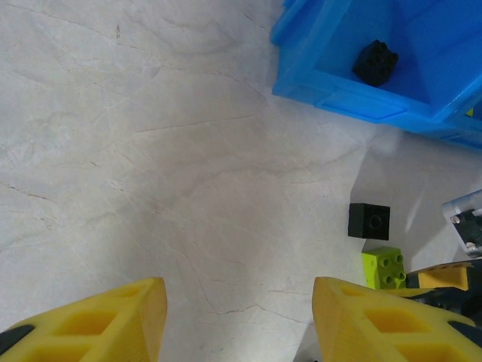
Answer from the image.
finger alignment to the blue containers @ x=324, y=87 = right: 0.067 meters, up: 0.038 meters
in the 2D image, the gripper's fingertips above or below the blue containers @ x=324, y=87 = below
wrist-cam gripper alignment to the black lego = right: 0.135 meters, up: 0.052 meters
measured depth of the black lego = 0.285 meters
